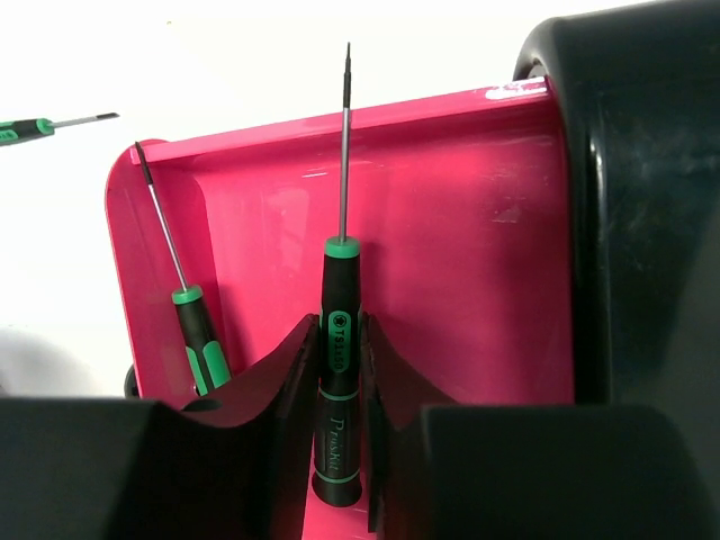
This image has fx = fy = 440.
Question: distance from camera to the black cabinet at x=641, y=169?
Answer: About 75 mm.

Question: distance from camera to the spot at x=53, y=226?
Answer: About 300 mm.

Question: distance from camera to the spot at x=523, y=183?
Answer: About 123 mm.

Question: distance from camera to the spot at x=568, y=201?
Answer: About 83 mm.

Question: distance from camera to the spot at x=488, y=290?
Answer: About 135 mm.

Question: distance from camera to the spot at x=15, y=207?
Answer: About 302 mm.

